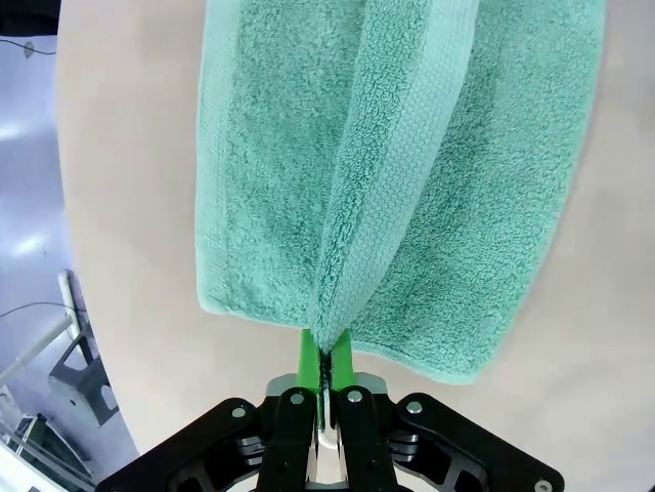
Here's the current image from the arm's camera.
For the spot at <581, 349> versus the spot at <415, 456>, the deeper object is the spot at <581, 349>.
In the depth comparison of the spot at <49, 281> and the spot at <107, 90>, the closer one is the spot at <107, 90>.
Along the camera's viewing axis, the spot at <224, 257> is 20.1 centimeters out.
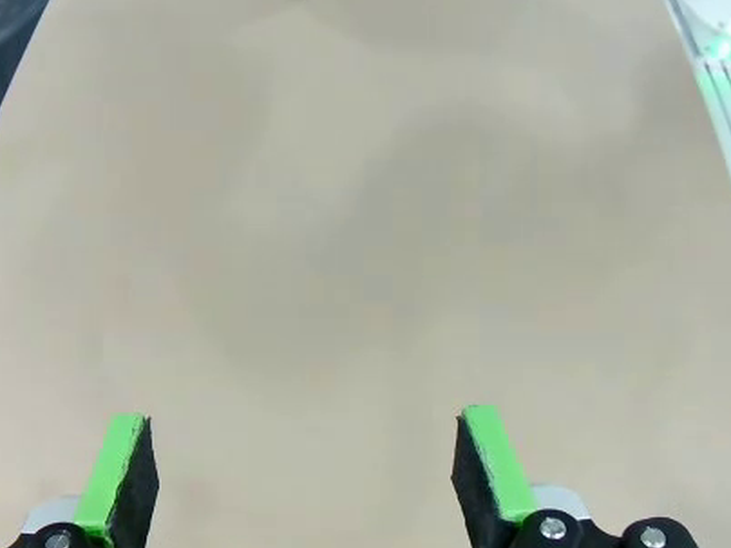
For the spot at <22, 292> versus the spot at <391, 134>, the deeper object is the spot at <391, 134>.
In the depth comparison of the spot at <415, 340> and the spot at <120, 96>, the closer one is the spot at <415, 340>.
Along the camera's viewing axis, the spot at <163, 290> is 40.0 centimeters out.
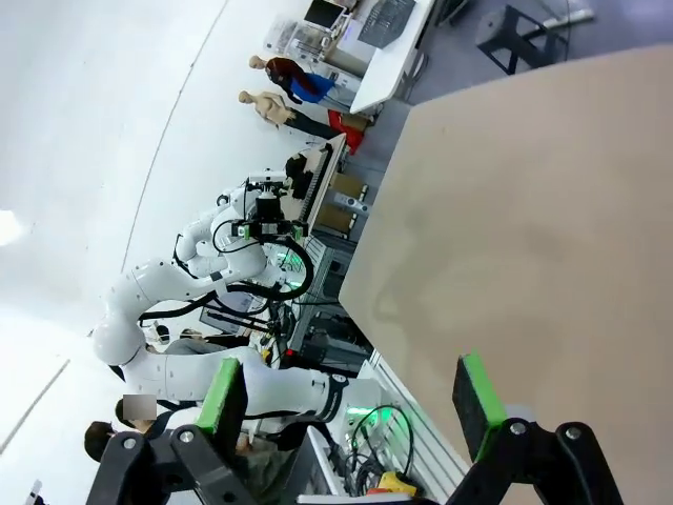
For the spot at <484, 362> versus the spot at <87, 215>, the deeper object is the spot at <87, 215>.
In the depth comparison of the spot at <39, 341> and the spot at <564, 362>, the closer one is the spot at <564, 362>.
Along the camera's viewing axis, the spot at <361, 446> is 87.9 centimeters out.
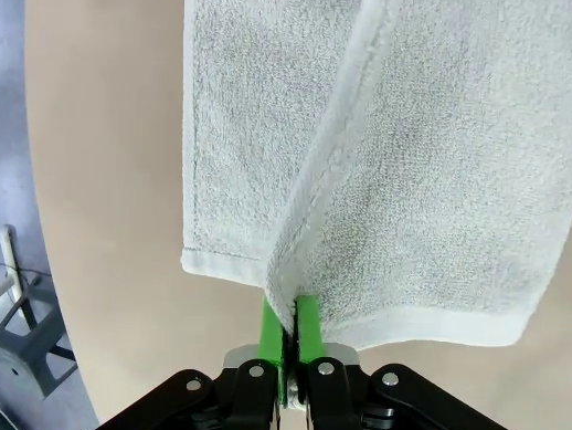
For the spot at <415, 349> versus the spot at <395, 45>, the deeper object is the spot at <415, 349>.
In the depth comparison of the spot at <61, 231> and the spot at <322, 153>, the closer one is the spot at <322, 153>.
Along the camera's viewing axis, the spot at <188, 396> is 9.3 centimeters out.
